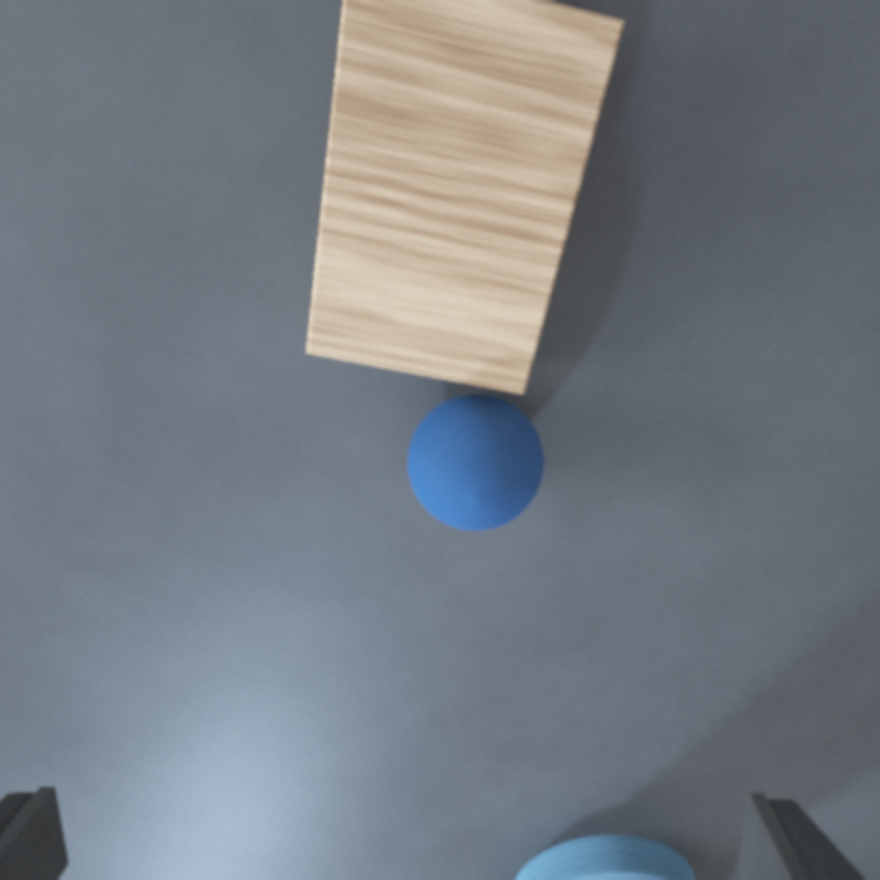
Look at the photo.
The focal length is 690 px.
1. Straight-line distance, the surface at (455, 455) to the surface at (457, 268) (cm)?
4.8cm
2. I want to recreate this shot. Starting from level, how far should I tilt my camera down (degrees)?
62 degrees
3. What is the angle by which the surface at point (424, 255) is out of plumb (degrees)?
90 degrees
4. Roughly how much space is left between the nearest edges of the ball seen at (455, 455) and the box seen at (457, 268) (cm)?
0.6cm
